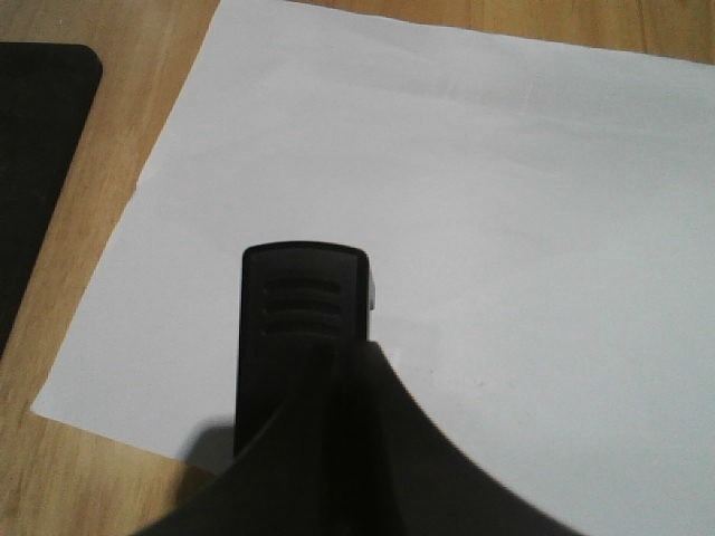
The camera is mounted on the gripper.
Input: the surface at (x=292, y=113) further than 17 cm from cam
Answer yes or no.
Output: Yes
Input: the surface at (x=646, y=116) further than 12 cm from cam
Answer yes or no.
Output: Yes
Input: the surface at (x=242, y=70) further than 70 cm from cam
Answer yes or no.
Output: No
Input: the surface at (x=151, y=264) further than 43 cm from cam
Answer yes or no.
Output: No
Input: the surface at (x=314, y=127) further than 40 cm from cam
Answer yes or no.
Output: No
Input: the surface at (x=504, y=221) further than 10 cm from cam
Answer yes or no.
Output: Yes
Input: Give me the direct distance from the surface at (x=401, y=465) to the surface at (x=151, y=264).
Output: The distance is about 19.7 cm.
